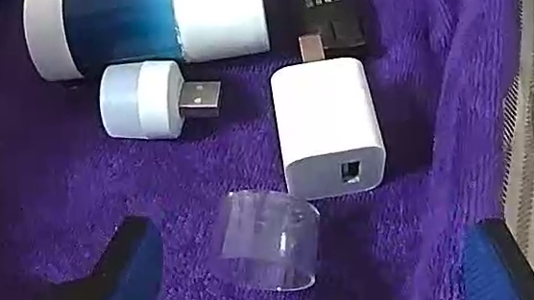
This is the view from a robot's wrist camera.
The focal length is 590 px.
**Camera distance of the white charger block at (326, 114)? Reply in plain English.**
Close to 14.9 centimetres.

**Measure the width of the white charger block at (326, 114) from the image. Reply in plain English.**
roughly 2.5 centimetres

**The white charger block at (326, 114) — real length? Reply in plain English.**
3.7 centimetres end to end.

